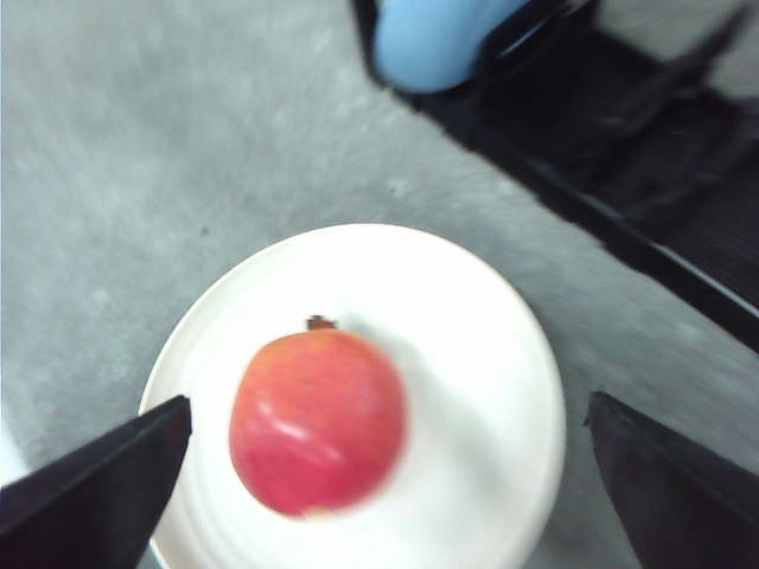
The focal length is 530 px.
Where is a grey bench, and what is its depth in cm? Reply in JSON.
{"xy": [142, 178], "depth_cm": 36.8}
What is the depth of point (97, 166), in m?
0.38
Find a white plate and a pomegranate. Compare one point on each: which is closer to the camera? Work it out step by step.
White plate: pixel (497, 357), depth: about 25.8 cm
Pomegranate: pixel (319, 421), depth: about 20.6 cm
Compare the depths: 20.6 < 25.8
Closer: pomegranate
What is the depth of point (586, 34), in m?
0.33
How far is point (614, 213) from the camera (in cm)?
27.0
